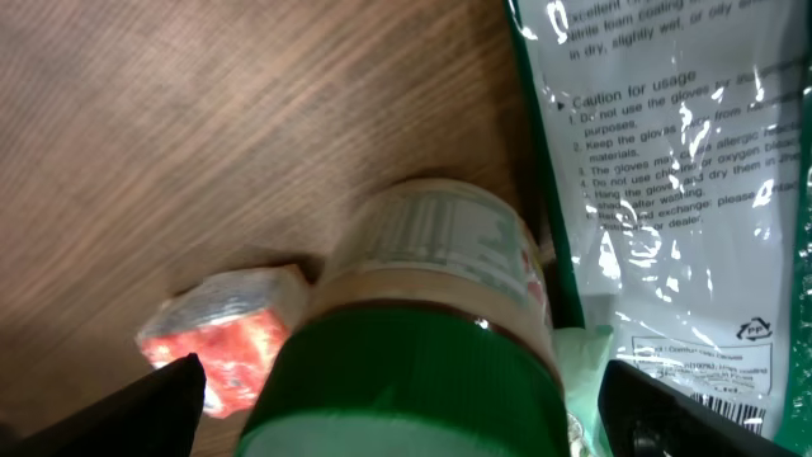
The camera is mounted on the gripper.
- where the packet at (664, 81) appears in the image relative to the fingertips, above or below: above
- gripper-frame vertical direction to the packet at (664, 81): up
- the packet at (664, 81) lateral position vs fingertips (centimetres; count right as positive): +5.8
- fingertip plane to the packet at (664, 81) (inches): 1.0
